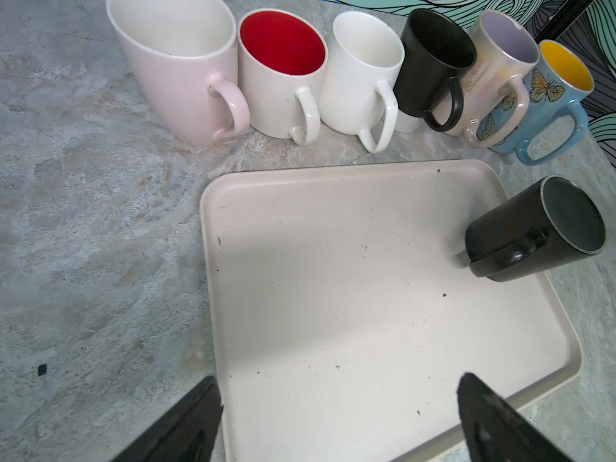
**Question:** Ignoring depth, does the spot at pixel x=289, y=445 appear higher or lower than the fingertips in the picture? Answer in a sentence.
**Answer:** In the picture, the spot at pixel x=289, y=445 appears lower than the fingertips.

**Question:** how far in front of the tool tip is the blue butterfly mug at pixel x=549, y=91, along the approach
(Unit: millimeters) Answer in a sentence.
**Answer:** The along-axis distance from the fingertips to the blue butterfly mug at pixel x=549, y=91 works out to 293 millimeters.

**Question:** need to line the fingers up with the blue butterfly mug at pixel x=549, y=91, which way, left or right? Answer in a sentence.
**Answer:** Measured against the claw, the blue butterfly mug at pixel x=549, y=91 lies right.

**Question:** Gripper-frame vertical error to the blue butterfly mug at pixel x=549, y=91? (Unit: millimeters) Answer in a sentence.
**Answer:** For the arm to point straight at the blue butterfly mug at pixel x=549, y=91, its up/down shift in gripper coordinates is 96 millimeters up.

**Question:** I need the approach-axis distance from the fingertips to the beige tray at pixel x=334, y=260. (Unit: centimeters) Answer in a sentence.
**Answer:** The beige tray at pixel x=334, y=260 lies ahead of the gripper tips, along the gripper axis, by 16.3 centimeters.

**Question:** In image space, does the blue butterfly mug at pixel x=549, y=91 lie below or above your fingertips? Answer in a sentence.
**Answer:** In the image, the blue butterfly mug at pixel x=549, y=91 is above the fingertips.

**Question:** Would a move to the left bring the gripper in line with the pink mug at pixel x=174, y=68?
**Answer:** Yep

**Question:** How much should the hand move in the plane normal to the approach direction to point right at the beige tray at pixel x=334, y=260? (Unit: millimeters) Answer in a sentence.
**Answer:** To line the gripper up with the beige tray at pixel x=334, y=260 in its own frame, it should move 1 millimeter left and 48 millimeters down.

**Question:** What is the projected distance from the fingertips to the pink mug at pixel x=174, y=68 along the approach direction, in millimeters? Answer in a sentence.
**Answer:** In the pointing direction, the distance still to close between the jaws and the pink mug at pixel x=174, y=68 is 151 millimeters.

